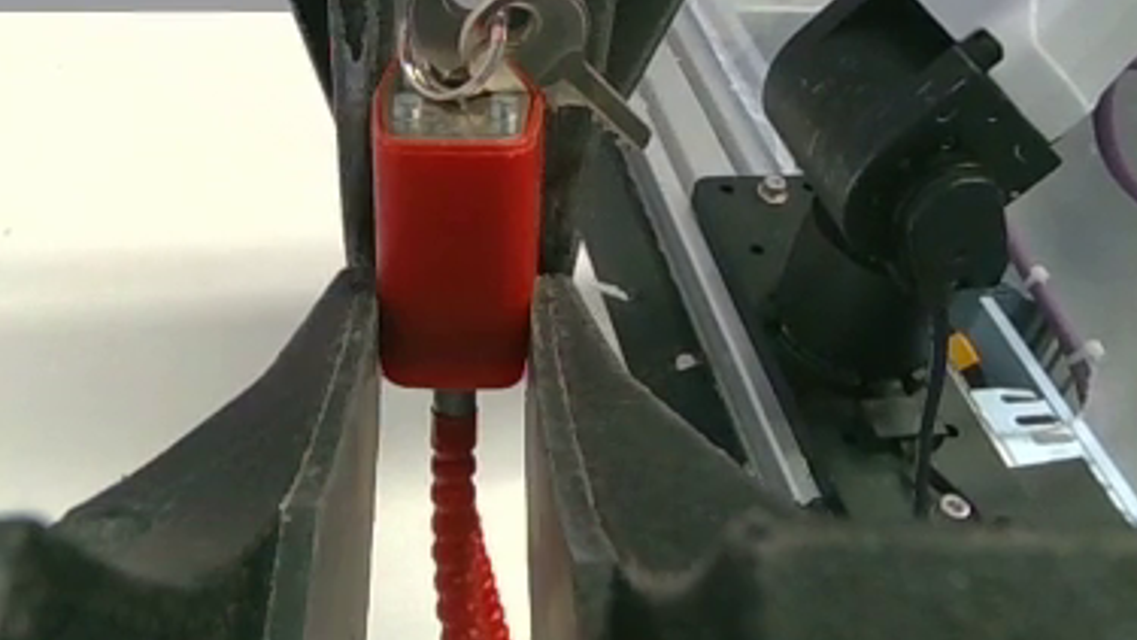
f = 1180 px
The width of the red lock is 0.7 inches.
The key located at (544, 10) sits 5.1 inches from the camera.
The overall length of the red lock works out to 1.2 inches.
